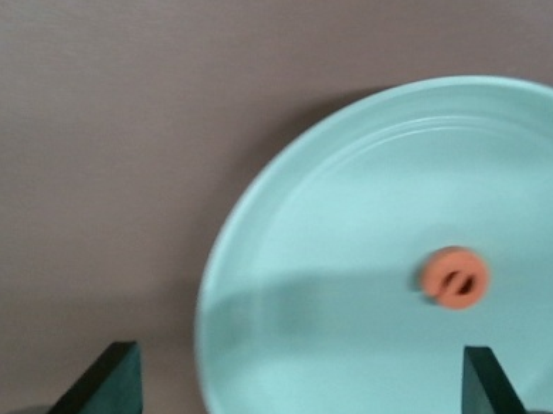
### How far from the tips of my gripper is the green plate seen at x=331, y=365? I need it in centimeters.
7.2

